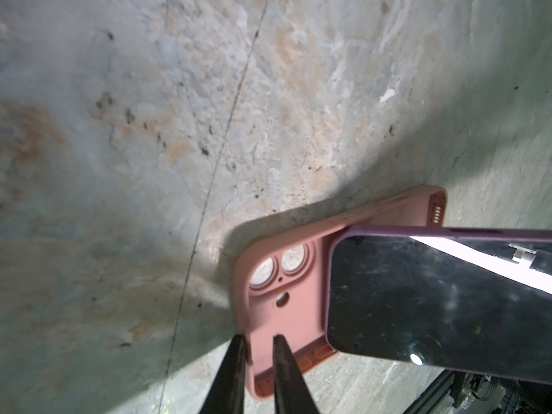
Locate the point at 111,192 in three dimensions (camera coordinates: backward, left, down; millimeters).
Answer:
(-63, 47, -4)

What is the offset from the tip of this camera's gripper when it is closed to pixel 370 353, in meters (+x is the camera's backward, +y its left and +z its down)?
(-0.026, -0.055, 0.015)

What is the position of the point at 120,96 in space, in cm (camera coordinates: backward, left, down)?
(-5.9, 4.2, -2.7)

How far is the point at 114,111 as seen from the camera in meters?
0.059

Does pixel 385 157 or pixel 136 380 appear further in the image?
pixel 385 157

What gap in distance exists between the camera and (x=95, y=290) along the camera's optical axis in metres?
0.066

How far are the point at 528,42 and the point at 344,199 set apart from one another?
0.202 meters

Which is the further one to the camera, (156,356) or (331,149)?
(331,149)

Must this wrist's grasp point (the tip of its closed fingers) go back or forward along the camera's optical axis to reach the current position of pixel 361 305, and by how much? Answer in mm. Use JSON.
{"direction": "forward", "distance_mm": 19}

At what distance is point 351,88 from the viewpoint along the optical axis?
0.344 ft

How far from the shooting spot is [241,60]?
7.5 centimetres

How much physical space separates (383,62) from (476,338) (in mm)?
122

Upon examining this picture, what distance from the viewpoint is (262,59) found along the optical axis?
79 millimetres

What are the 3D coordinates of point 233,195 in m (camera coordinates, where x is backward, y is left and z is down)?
(-0.084, 0.016, -0.004)

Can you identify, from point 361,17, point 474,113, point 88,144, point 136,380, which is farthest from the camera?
point 474,113

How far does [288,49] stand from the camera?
0.275 ft

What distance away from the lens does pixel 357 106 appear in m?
0.109

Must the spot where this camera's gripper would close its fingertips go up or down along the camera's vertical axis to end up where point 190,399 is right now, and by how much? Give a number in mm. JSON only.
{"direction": "down", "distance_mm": 24}

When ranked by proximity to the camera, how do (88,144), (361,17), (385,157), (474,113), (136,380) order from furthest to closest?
(474,113) > (385,157) > (361,17) > (136,380) > (88,144)

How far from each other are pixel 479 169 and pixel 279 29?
0.204 metres

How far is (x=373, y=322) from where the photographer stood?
0.369 feet

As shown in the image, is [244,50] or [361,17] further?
[361,17]

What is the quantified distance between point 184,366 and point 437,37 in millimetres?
190

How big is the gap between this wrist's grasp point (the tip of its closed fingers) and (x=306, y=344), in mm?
42

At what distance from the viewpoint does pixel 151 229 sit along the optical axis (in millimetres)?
71

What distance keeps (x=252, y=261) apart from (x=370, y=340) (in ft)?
0.245

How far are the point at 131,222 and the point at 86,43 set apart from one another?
0.044m
